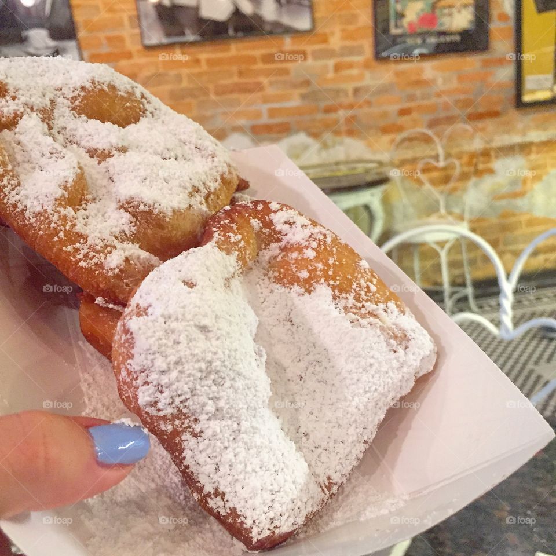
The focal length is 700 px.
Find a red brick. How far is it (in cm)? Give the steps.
Pixel: (260, 44)
Endpoints: (234, 46), (283, 42)
Size in the image = sqrt((283 - 234)^2 + (46 - 42)^2) = 49 px
True size: about 20.0 cm
Depth = focal length * true size / size in the image = 700 * 20.0 / 49 = 285.7 cm
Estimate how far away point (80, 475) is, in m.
0.819
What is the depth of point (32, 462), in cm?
78.1
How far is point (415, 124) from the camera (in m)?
3.189
